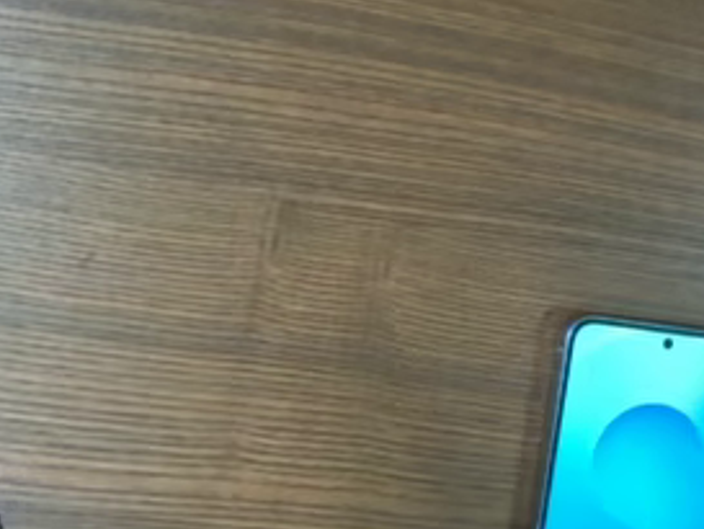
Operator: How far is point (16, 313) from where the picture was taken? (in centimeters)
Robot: 25.3
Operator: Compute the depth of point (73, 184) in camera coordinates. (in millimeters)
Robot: 253
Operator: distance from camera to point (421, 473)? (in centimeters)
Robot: 27.3
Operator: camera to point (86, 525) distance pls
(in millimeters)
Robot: 259
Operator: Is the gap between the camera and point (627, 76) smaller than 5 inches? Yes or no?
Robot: no
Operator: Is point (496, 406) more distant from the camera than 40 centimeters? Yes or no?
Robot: no
